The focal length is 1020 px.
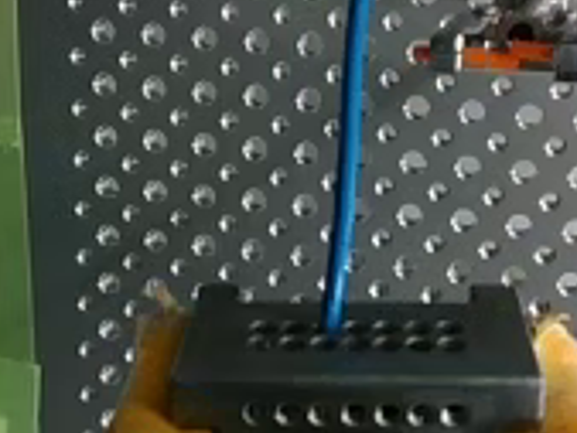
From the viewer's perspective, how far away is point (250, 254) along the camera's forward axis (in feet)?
1.314

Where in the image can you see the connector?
[356, 352]

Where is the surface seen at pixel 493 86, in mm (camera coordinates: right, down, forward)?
(72, -46, 358)

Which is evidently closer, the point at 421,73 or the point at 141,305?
the point at 421,73

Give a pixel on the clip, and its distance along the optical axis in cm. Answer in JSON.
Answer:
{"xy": [517, 49], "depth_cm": 19.9}

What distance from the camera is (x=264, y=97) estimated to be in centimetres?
38.3

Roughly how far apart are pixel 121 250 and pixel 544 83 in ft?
0.579

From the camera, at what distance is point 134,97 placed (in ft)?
1.290

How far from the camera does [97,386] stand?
1.415 feet

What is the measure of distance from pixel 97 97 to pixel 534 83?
164mm

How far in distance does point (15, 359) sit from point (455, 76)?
219 mm

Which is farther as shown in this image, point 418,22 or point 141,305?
point 141,305

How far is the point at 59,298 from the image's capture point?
1.393 ft

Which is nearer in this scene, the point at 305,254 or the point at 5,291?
the point at 305,254

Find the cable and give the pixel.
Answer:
(349, 124)

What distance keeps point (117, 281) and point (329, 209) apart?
95 millimetres

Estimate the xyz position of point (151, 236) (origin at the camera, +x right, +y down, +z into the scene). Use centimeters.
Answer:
(-5.4, 0.8, 40.9)

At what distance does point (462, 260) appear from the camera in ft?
1.238

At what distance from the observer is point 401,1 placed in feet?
1.174

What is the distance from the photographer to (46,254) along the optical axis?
42.1 cm
